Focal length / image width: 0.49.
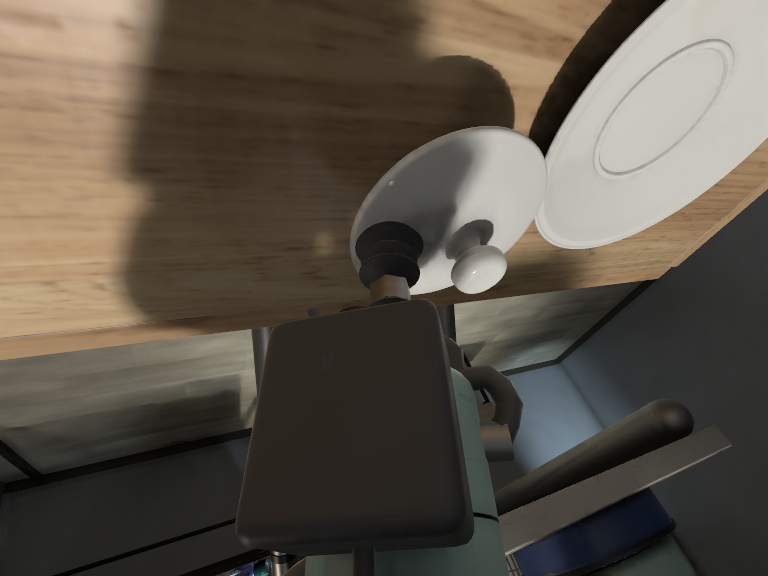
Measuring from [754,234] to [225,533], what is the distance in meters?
3.255

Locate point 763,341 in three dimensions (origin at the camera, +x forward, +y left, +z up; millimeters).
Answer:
(2127, -2096, -296)

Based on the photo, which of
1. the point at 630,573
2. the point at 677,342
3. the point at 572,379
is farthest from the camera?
the point at 572,379

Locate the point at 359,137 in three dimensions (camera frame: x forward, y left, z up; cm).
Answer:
(14.8, 0.9, 5.8)

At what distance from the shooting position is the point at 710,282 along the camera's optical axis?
2327 mm

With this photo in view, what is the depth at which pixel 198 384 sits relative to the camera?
1.773 metres

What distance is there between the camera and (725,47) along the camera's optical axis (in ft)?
0.541

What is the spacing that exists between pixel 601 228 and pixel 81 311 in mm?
272

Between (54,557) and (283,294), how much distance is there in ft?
8.021

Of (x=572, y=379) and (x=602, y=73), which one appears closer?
(x=602, y=73)

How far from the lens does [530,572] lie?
406 mm

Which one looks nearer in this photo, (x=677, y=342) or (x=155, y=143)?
(x=155, y=143)

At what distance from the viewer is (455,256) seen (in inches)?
5.31

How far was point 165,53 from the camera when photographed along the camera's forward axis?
107 millimetres

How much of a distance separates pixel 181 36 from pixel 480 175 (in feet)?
0.307

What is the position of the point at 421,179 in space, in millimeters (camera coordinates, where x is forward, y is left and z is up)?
(117, -11, 33)

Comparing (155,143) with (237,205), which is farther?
(237,205)

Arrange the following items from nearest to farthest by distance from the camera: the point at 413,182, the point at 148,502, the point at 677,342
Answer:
the point at 413,182 < the point at 148,502 < the point at 677,342

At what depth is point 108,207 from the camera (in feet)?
0.445

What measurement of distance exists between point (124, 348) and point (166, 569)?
3.895 feet

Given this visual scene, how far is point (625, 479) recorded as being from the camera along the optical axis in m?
0.376

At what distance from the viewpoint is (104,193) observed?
13.2cm

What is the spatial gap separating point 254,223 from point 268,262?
25 millimetres
